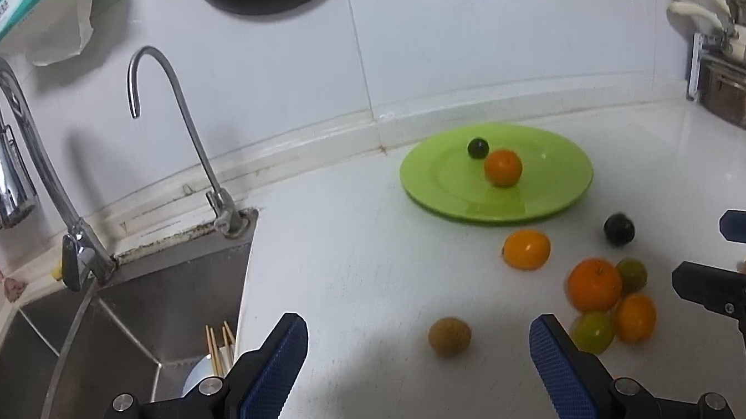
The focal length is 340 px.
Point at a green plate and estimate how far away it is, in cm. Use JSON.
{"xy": [561, 184], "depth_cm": 33.5}
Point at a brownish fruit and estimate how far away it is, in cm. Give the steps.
Position in the image: (449, 335)
Edges: (430, 346), (469, 327)
Apparent size = sqrt((469 - 430)**2 + (346 - 327)**2) = 43 px
True size ~ 2.8 cm
Depth = focal length * true size / apparent size = 340 * 2.8 / 43 = 22.1 cm
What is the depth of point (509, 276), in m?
0.262
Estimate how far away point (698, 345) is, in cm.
17.4
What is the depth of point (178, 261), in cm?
36.9
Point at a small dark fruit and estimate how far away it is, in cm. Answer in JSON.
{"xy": [478, 148], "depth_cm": 39.9}
